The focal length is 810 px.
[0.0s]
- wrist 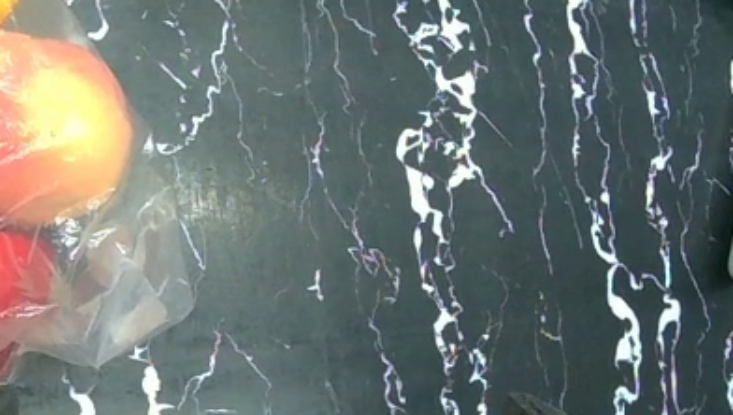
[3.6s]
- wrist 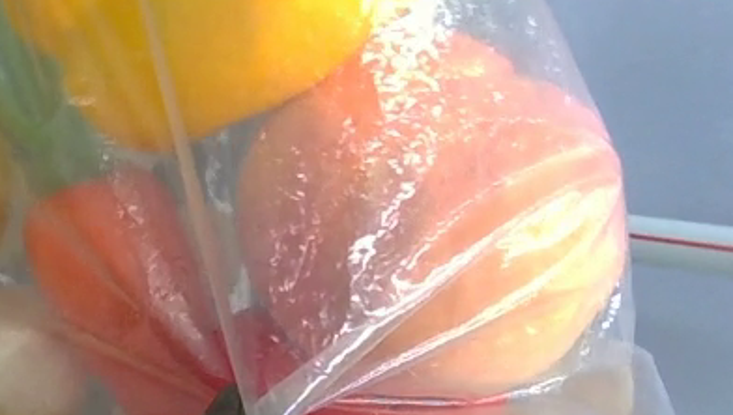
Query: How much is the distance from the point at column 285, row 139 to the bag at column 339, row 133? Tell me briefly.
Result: Close to 0.3 in.
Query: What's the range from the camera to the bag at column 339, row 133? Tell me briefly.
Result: Its depth is about 5.3 in.
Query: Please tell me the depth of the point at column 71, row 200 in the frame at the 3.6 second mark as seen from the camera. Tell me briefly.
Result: Looks like 5.8 in.
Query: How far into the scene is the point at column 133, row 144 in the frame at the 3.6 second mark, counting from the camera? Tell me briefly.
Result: That's 5.5 in.
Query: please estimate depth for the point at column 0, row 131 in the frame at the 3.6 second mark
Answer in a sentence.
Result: The camera is 6.4 in from the point at column 0, row 131 in the frame at the 3.6 second mark.
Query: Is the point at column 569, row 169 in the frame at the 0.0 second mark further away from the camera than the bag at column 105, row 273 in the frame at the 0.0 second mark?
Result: yes
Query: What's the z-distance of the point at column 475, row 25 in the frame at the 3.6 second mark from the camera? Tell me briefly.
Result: Close to 6.0 in.
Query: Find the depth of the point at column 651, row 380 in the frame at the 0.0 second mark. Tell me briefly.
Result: Around 21.1 in.
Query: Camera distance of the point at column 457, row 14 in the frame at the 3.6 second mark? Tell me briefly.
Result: Roughly 5.9 in.
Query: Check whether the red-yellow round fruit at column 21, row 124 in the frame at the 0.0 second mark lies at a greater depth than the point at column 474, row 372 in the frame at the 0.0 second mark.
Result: no
